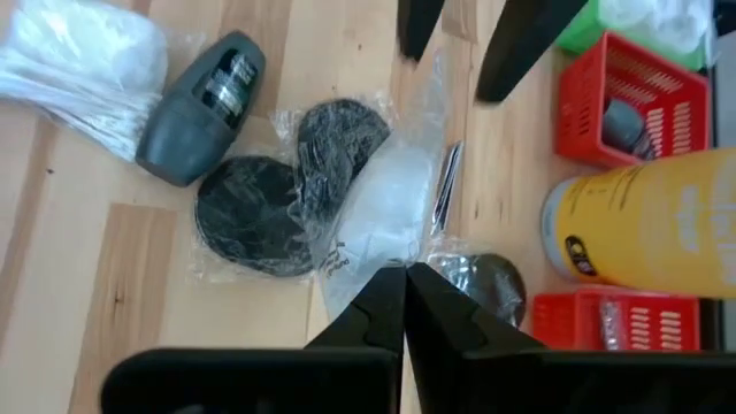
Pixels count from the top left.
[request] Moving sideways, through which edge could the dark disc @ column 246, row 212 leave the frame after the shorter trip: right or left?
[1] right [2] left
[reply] 2
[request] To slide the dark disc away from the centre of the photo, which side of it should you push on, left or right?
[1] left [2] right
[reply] 2
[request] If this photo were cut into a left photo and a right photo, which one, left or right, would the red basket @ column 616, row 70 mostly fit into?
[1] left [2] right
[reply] 2
